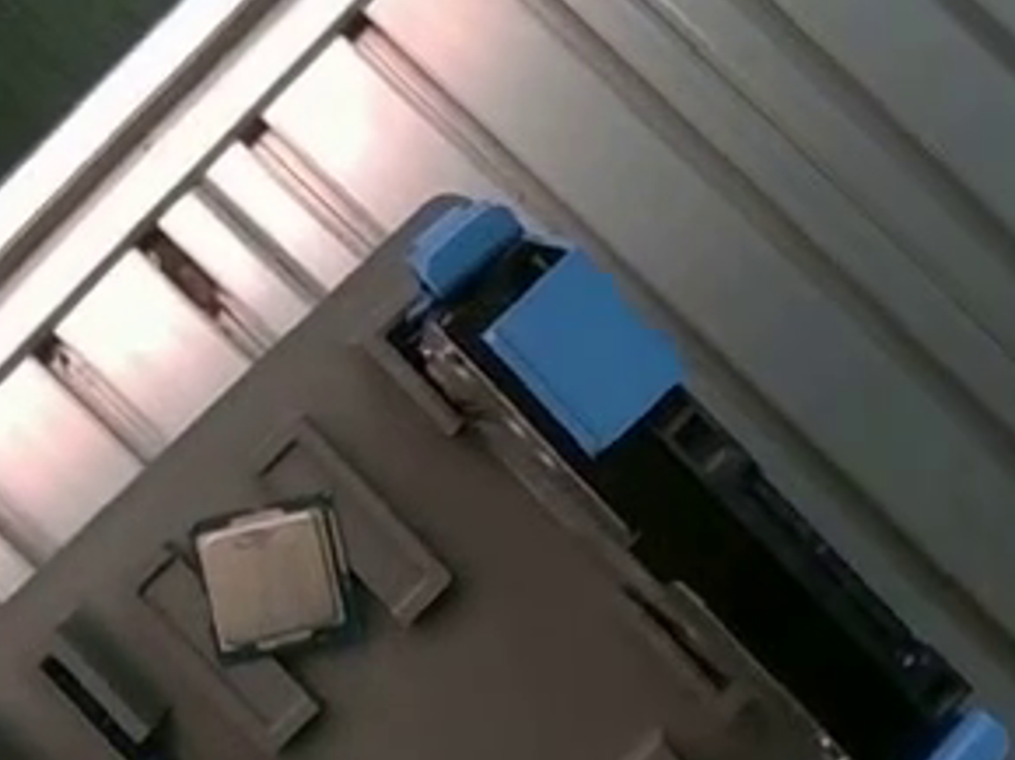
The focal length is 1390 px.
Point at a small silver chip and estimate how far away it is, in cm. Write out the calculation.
Position in the image: (271, 558)
Edges: (260, 509), (291, 645)
Apparent size = √((291 - 260)² + (645 - 509)²) = 139 px
Actual size ≈ 3.6 cm
Depth = focal length × actual size / apparent size = 1390 × 3.6 / 139 = 36.0 cm
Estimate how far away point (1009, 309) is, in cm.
37.6
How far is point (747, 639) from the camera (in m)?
0.216
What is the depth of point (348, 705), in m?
0.360
